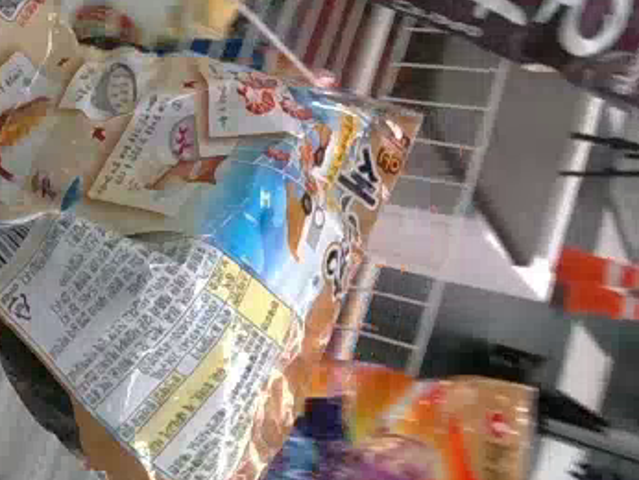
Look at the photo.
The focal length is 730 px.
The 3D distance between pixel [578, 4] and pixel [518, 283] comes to 186.8 cm.
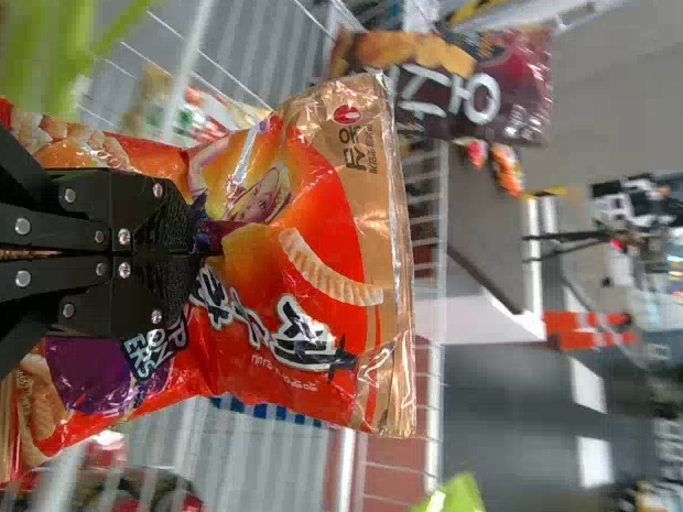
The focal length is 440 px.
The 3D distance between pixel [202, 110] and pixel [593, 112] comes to 167.7 cm.
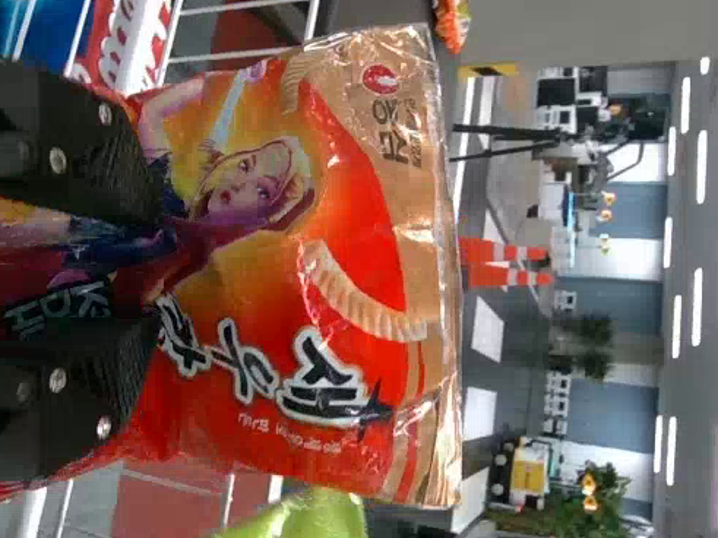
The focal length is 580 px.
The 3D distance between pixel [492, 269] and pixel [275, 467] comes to 462.5 cm.
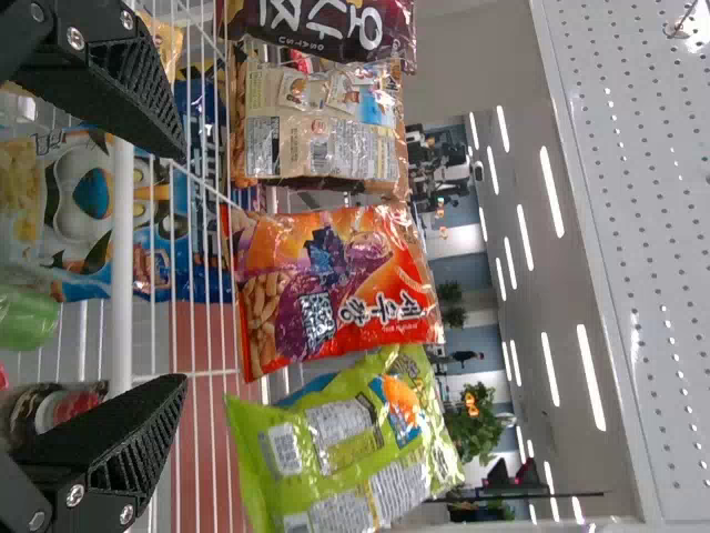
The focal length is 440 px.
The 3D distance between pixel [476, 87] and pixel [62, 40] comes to 228.9 cm.
